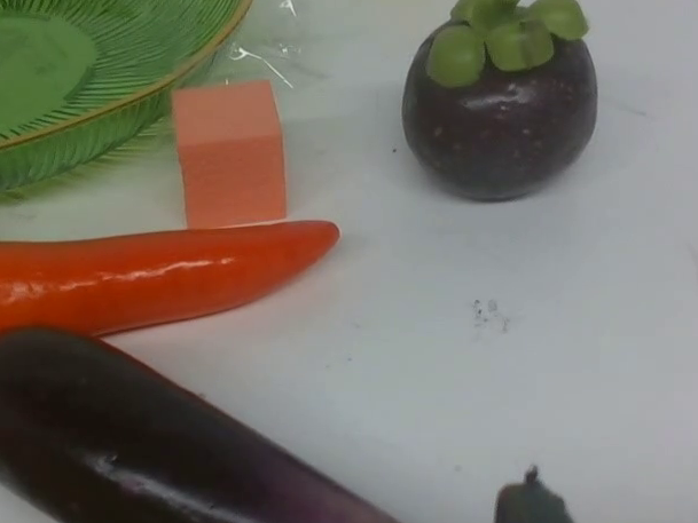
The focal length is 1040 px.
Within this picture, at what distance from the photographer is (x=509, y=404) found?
29.8 cm

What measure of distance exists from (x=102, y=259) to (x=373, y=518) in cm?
12.4

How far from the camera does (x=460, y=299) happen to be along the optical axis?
0.331m

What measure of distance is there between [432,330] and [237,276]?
62 mm

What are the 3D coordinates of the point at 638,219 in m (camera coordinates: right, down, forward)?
(0.095, -0.014, 0.358)

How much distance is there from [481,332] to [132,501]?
130 mm

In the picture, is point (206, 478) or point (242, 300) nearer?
point (206, 478)

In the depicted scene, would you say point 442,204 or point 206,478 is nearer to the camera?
point 206,478

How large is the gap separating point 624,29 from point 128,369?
28.2 cm

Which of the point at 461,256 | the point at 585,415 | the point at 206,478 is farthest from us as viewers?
the point at 461,256

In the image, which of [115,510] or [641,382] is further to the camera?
[641,382]

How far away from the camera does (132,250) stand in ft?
1.028

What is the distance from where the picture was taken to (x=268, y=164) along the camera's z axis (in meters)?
0.345

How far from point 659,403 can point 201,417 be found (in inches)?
5.15

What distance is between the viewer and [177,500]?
0.750 feet

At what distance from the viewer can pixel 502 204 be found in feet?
1.203

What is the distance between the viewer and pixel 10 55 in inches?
17.56

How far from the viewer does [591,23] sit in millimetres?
457

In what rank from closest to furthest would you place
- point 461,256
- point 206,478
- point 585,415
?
point 206,478 < point 585,415 < point 461,256

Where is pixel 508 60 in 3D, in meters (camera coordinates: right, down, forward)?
(0.049, -0.062, 0.334)

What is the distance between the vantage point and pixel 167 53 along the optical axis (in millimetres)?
432

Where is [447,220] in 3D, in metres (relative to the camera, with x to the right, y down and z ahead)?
(0.033, -0.014, 0.361)

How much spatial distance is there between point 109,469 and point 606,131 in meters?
0.241
